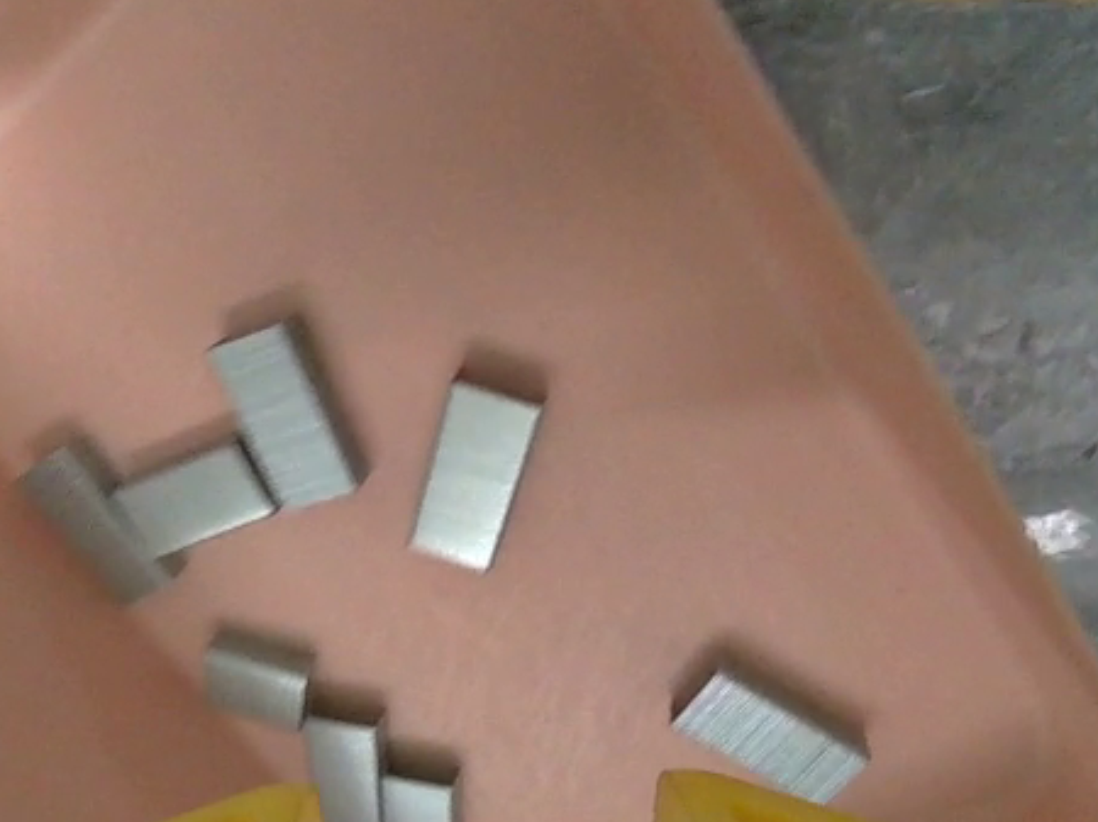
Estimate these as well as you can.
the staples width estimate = 12mm
